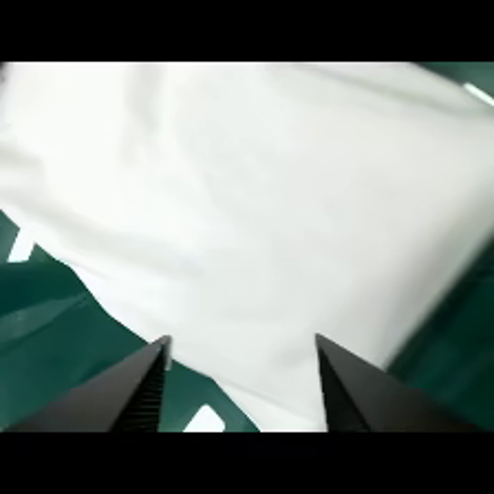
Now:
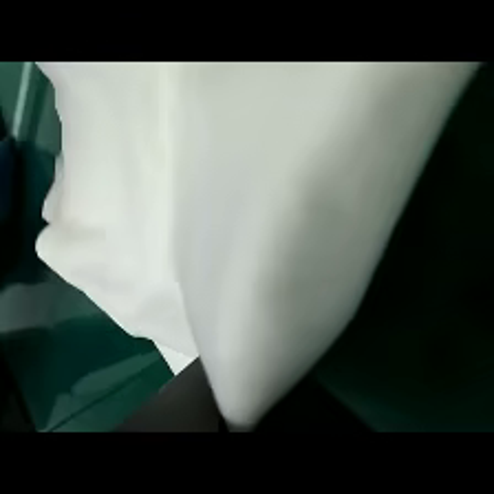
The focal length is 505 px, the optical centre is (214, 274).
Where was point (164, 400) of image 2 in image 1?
on the gripper
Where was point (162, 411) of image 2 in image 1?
on the gripper
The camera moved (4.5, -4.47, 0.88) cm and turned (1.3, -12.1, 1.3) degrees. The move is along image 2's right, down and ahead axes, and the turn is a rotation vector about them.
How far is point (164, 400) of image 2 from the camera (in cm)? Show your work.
In image 1: it moves with the camera, so can't triangulate
Depth by eye ≈ 11.6 cm
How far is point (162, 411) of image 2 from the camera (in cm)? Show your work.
In image 1: it moves with the camera, so can't triangulate
Depth by eye ≈ 11.1 cm
